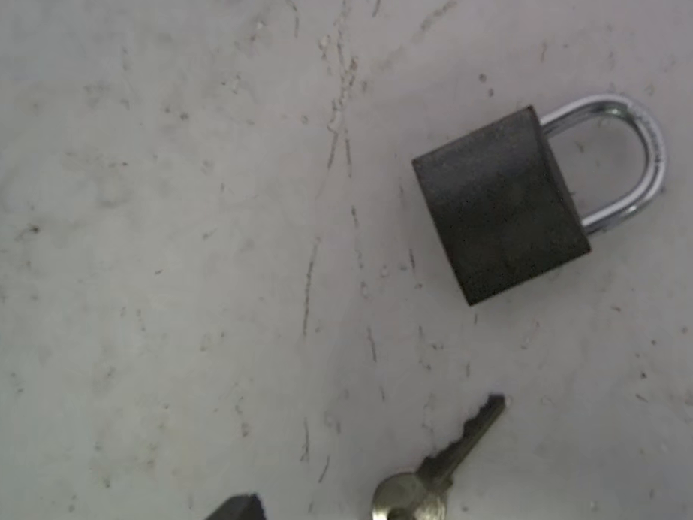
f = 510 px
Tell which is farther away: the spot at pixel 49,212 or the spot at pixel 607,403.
the spot at pixel 49,212
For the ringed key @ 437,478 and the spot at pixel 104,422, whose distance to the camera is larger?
the spot at pixel 104,422
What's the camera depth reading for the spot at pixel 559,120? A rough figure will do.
about 4 in
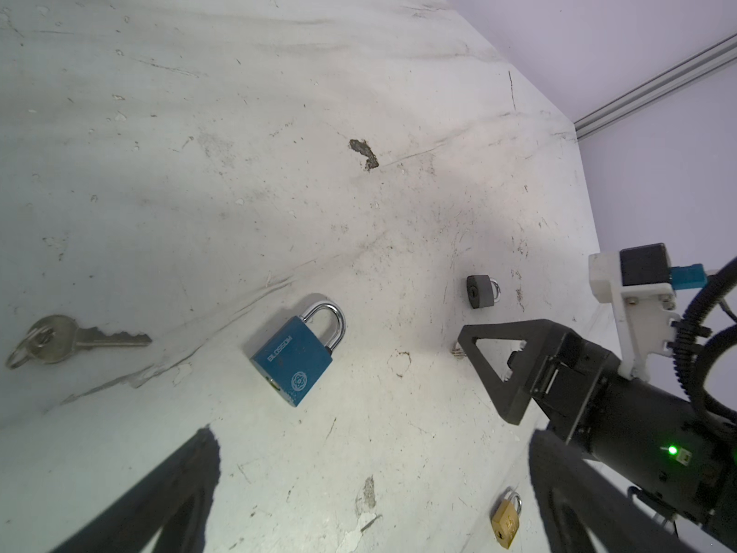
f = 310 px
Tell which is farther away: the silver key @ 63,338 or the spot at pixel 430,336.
the spot at pixel 430,336
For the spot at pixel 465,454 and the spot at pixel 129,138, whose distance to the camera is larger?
the spot at pixel 465,454
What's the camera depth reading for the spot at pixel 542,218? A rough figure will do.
about 19 in
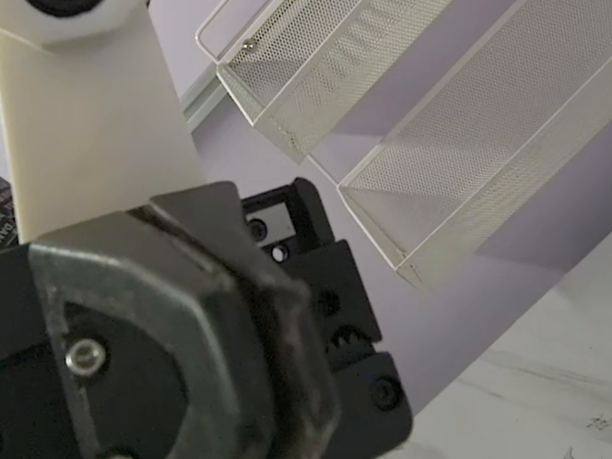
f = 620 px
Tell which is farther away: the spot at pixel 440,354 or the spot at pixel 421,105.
the spot at pixel 440,354
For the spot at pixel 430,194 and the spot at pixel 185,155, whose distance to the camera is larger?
the spot at pixel 430,194
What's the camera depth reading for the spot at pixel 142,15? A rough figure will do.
about 6 in
